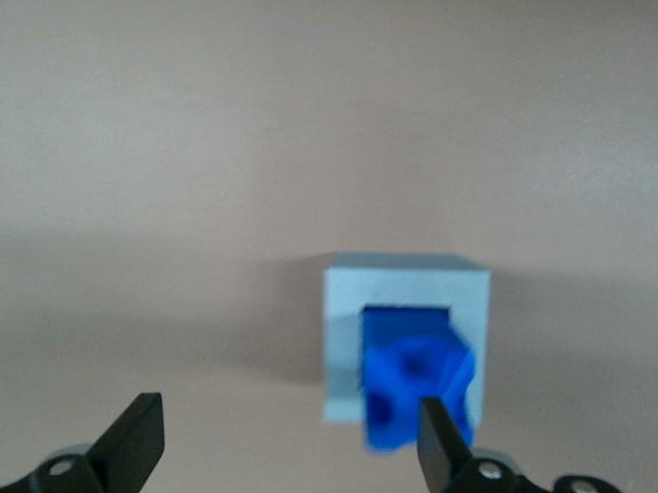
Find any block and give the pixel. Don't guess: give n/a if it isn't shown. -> <406, 283>
